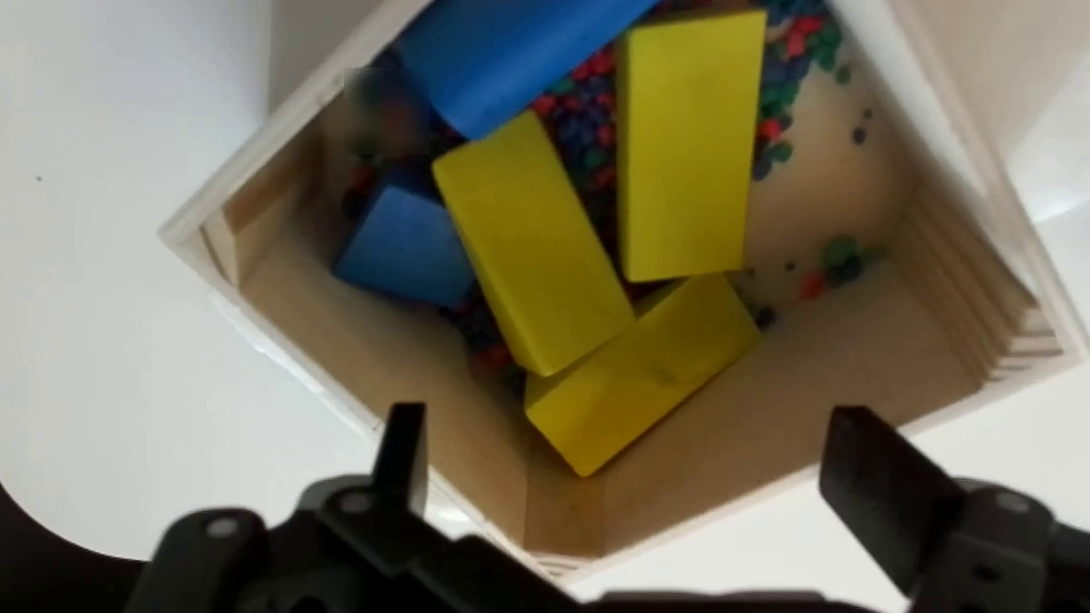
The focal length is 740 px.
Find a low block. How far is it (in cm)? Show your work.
Pixel: (645, 381)
Edges: (545, 437), (733, 289)
Apparent size = sqrt((733 - 545)^2 + (437 - 289)^2) = 239 px
True size: about 7.1 cm
Distance = focal length * true size / apparent size = 740 * 7.1 / 239 = 22.0 cm
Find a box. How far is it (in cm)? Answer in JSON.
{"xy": [891, 346], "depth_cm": 18.3}
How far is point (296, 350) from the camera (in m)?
0.171
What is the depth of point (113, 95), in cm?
20.6
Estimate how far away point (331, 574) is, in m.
0.111
